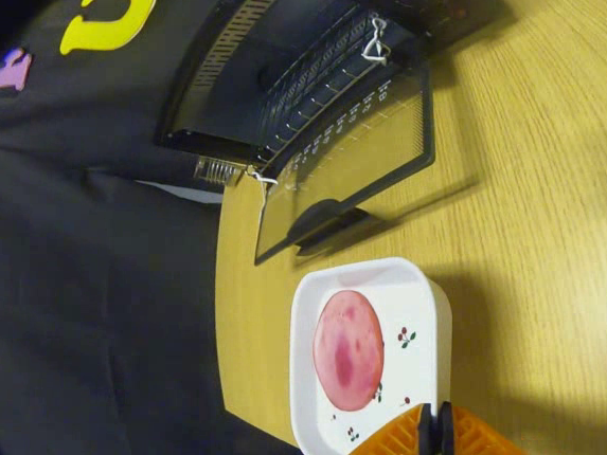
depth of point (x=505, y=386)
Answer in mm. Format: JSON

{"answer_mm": 137}

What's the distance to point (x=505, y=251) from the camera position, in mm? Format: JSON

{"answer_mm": 157}

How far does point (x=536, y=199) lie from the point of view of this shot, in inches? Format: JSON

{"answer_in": 6}

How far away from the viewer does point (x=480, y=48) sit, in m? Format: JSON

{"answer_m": 0.21}

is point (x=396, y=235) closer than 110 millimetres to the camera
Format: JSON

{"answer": false}

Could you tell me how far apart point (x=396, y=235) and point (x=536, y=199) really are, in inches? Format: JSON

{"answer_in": 4}

